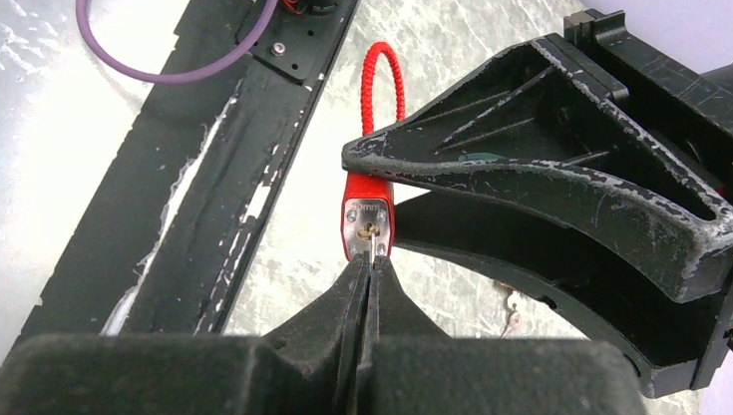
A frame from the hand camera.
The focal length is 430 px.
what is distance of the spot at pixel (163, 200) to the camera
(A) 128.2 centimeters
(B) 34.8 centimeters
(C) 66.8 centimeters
(B)
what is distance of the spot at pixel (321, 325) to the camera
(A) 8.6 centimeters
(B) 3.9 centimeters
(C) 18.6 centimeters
(A)
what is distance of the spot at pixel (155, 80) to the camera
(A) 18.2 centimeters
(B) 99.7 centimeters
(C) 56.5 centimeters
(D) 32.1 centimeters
(D)
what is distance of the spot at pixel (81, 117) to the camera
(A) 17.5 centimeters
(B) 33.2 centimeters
(B)
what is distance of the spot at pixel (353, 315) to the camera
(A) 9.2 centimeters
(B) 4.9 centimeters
(A)
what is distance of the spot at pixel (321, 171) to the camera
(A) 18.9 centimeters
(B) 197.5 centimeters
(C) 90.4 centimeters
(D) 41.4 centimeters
(D)
